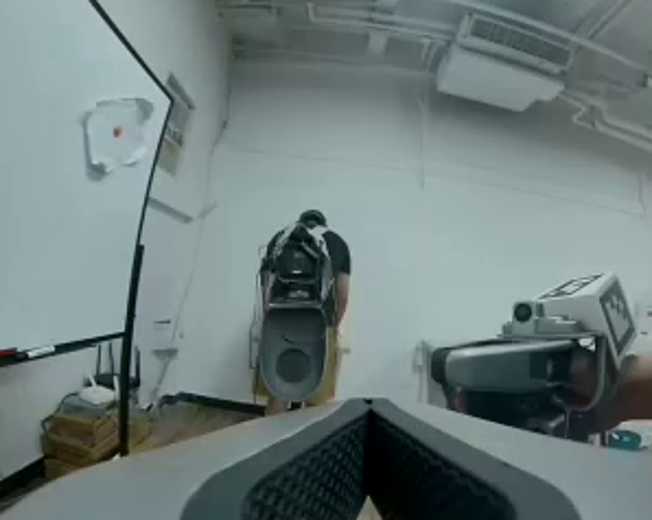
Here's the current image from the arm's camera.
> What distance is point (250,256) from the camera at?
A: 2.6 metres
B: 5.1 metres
A
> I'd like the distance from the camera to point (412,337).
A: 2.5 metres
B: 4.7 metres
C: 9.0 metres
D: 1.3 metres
A
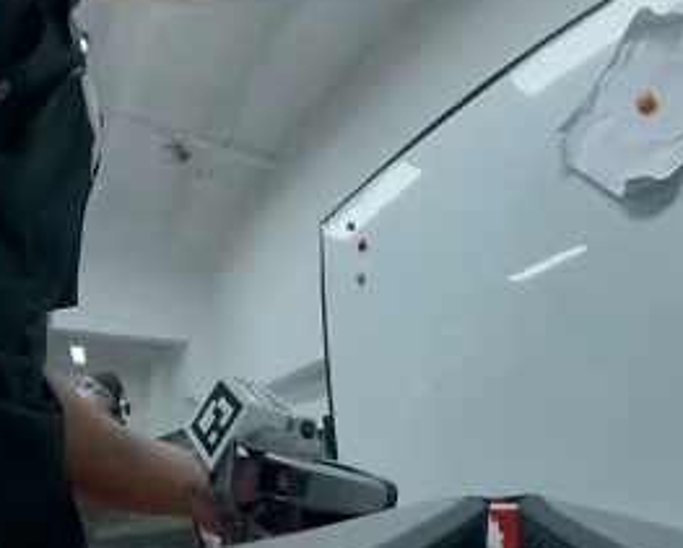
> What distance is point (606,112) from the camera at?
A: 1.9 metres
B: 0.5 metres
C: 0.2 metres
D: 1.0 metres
B
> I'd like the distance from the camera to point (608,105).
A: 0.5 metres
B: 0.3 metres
A
